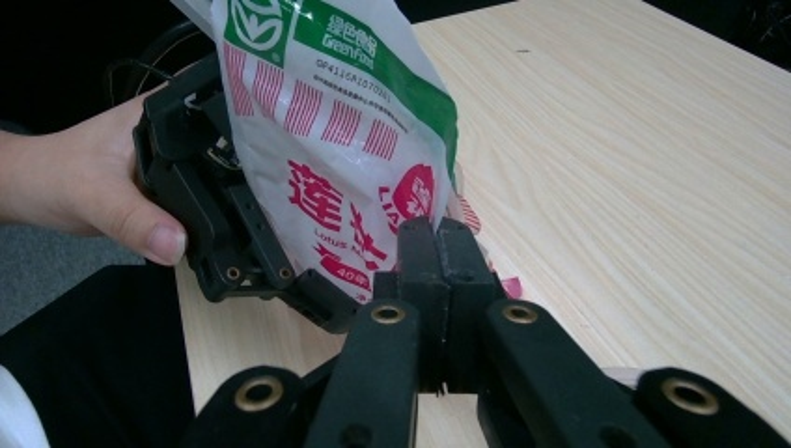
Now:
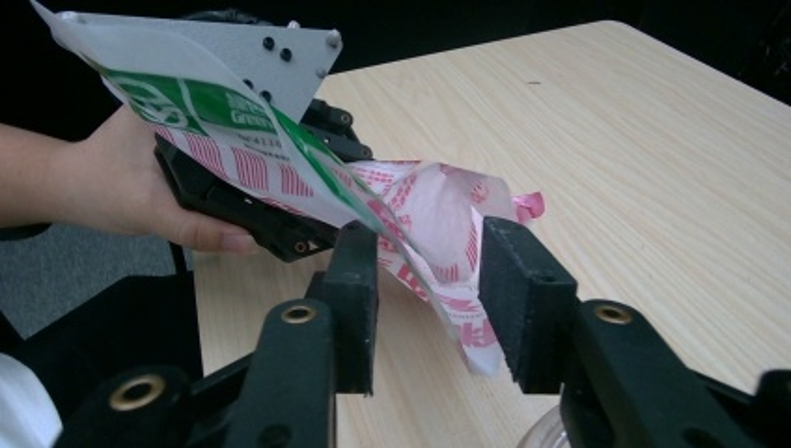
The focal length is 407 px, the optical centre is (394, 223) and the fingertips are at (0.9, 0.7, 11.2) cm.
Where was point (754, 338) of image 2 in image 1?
[751, 305]
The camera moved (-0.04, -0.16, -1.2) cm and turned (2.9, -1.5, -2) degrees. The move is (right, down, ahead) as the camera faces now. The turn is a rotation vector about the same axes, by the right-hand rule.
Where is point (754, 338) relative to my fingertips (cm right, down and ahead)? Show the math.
Match in image 1: (751, 305)
Lens distortion: small
Corrected for the turn = (751, 305) rotated by (-2.9, 1.5, 2) degrees = (771, 342)
Shift in x = 771 - 754 = 17 px
Pixels from centre = 771 - 394 = 377 px
Depth = (focal length × move right - pixels from centre × move ahead) / shift = (407 × (-0.04) - 377 × (-1.2)) / 17 = (-16.28 - (-452.4)) / 17 = 436.12 / 17 = 25.7 cm
Right of the camera ≈ 23.0 cm
Down from the camera ≈ 7.3 cm
From the fingertips = (right, down, depth) - fingertips = (23.0, 7.3, 25.7) - (0.9, 0.7, 11.2) = (22.1, 6.6, 14.5) cm
Between the fingers? no
